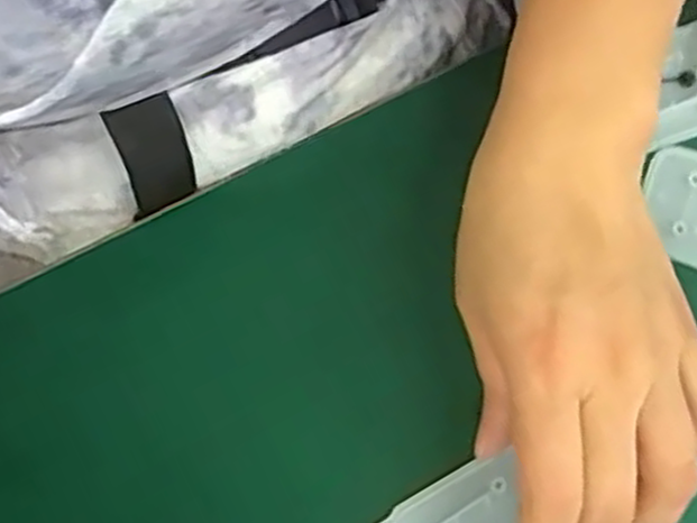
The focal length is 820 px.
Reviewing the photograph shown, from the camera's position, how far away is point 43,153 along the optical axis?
0.33m

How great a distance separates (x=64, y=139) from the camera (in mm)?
320

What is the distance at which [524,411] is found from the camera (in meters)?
0.23

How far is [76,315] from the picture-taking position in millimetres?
371

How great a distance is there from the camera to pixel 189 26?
0.23m

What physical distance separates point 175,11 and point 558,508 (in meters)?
0.17

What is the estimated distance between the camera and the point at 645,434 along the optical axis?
0.23 meters

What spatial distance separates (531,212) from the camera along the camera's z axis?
235mm

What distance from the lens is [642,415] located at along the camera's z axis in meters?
0.23

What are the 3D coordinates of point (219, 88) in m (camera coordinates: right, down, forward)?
(-0.044, -0.063, 0.305)

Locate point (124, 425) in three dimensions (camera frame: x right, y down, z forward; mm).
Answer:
(-85, 64, 362)

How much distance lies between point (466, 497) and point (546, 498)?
0.07 m

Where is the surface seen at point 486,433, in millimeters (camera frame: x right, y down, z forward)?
(48, 58, 282)

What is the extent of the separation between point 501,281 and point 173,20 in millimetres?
113

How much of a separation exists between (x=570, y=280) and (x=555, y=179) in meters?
0.03

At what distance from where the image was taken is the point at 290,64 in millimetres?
305
